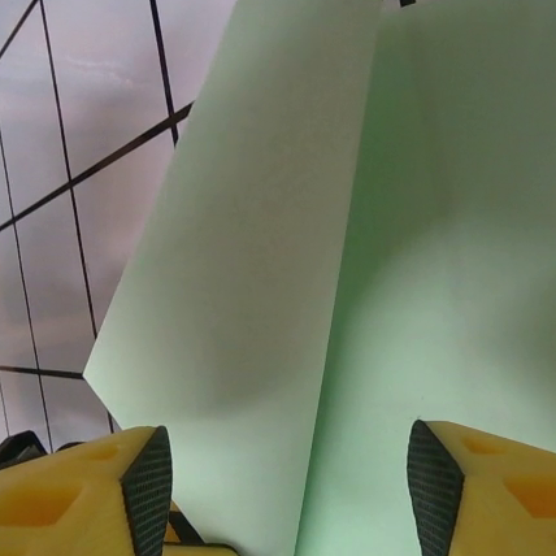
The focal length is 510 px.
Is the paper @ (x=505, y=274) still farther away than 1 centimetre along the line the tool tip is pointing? Yes.
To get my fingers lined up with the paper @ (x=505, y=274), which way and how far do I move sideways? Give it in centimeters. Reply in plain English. 4.5 centimetres to the right to line up with the paper @ (x=505, y=274).
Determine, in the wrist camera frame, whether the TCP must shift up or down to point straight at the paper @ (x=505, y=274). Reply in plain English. Up, toward the paper @ (x=505, y=274).
